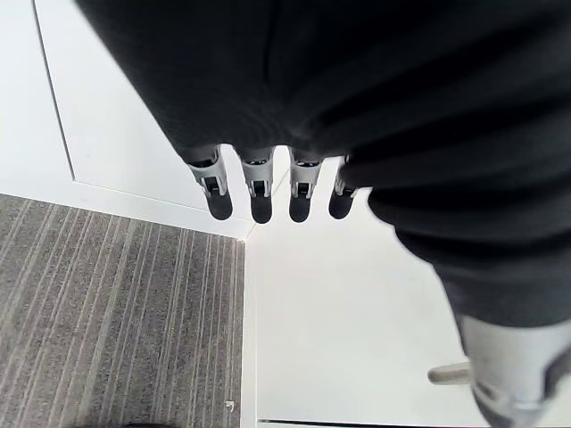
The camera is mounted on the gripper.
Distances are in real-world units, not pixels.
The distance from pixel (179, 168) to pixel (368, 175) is 554 millimeters.
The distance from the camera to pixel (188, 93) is 66 millimeters.
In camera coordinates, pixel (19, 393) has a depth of 424 millimeters.
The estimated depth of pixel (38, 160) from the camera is 510 millimeters.
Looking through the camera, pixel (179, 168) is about 554 millimeters away.
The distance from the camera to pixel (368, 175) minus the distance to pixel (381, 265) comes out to -212 millimeters.
